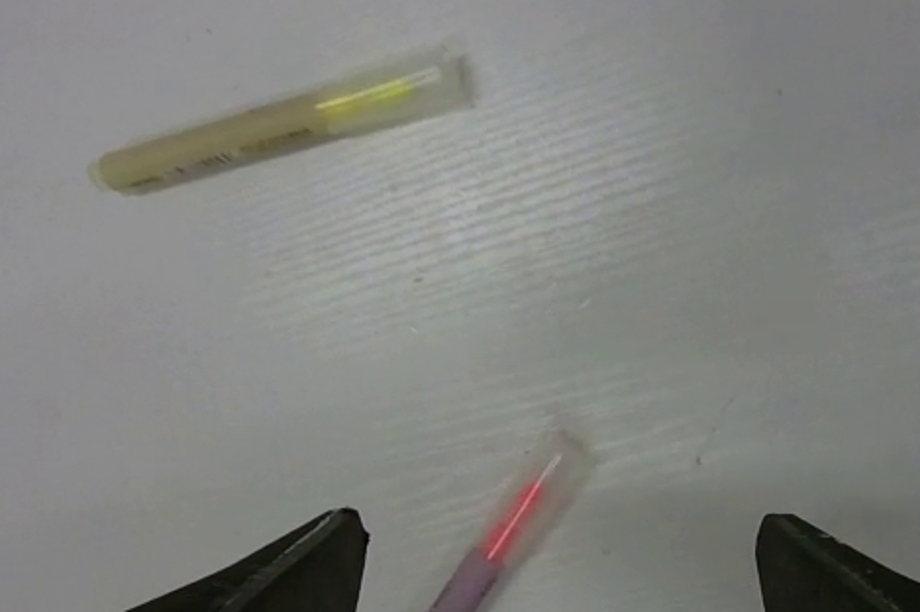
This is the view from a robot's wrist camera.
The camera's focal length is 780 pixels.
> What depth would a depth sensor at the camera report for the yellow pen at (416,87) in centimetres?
~20.2 cm
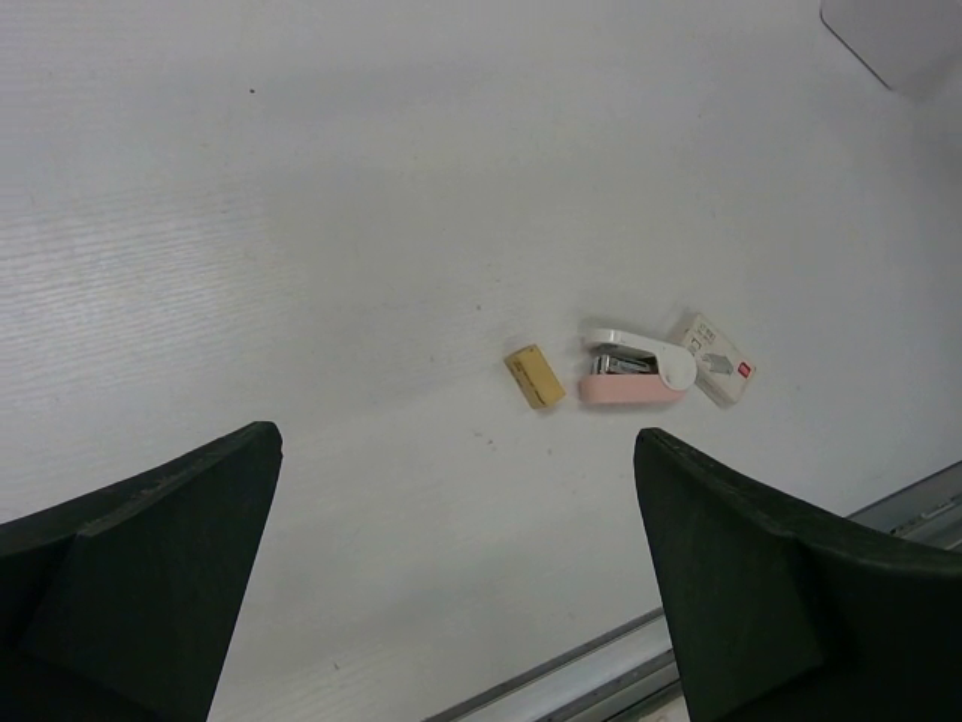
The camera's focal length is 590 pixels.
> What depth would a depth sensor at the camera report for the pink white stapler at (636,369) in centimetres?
~32.8 cm
